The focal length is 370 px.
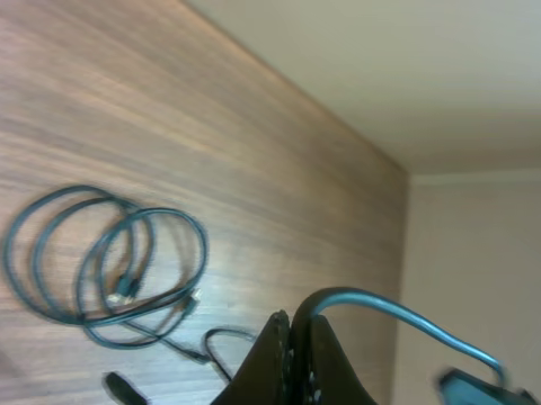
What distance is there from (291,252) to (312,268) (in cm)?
6.9

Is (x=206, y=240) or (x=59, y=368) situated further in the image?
(x=206, y=240)

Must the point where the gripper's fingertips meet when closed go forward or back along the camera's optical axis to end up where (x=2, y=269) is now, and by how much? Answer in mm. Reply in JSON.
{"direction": "forward", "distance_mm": 244}

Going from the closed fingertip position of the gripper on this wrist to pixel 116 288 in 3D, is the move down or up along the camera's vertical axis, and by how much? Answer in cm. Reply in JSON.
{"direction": "down", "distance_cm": 5.9}

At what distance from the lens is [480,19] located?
0.419 m

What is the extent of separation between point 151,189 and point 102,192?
0.057 metres

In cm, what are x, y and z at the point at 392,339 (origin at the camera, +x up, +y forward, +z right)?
(-33.8, 87.5, 30.2)

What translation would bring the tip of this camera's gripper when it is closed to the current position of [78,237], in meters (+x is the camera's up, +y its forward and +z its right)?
(-0.002, 0.289, -0.200)

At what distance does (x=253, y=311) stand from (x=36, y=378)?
0.274m

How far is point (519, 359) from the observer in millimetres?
715

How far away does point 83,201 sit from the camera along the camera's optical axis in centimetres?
38.8

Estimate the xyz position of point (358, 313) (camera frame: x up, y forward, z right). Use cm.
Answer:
(-23.7, 76.5, 18.9)

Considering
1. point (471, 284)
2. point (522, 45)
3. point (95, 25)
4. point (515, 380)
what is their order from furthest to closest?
point (471, 284)
point (515, 380)
point (522, 45)
point (95, 25)

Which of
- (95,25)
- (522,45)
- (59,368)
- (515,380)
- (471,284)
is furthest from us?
(471,284)

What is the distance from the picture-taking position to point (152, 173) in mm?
444

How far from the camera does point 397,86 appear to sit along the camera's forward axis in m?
0.586

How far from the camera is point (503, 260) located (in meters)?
0.782

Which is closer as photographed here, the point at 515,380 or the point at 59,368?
the point at 59,368

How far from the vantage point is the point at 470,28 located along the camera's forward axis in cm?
43.6

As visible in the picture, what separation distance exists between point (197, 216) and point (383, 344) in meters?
0.597

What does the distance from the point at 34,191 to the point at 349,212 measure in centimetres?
55.5

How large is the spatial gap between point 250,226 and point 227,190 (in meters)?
0.069

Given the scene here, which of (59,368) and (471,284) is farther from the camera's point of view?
(471,284)

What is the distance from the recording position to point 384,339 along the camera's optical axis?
846 mm

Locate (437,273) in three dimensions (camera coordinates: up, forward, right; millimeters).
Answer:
(-177, 872, 415)

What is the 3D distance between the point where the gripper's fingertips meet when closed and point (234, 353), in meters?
0.469

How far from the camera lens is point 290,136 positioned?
2.046 feet
